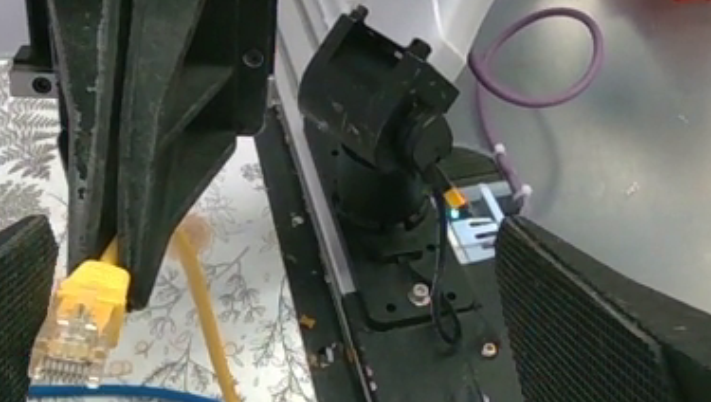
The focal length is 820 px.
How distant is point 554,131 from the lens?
0.653m

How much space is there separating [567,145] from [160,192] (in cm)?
50.1

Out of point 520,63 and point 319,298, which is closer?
point 319,298

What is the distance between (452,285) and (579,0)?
369 mm

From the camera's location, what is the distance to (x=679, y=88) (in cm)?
69.7

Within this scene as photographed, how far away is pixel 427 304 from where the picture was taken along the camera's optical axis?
52.9 cm

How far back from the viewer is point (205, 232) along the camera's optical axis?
571mm

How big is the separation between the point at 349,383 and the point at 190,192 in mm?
319

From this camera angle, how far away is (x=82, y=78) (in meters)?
0.181

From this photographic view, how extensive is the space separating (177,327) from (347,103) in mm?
179

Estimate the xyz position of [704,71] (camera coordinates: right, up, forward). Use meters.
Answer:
(0.298, 0.113, 0.714)

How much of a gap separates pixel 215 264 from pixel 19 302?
1.406ft

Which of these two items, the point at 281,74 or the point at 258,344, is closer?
the point at 258,344

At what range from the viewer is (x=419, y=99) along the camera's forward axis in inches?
18.62

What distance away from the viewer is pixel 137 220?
177 mm

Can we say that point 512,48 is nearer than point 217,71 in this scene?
No

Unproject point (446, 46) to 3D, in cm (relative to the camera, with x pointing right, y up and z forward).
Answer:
(5.2, 9.0, 47.1)

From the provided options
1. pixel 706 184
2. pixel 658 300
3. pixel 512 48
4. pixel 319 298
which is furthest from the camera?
pixel 512 48

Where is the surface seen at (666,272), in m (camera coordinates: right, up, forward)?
(0.206, -0.046, 0.567)

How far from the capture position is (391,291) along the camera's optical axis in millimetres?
537

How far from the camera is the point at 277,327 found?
522mm

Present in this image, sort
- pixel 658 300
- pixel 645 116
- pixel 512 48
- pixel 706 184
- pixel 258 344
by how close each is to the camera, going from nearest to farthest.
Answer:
pixel 658 300, pixel 258 344, pixel 706 184, pixel 645 116, pixel 512 48
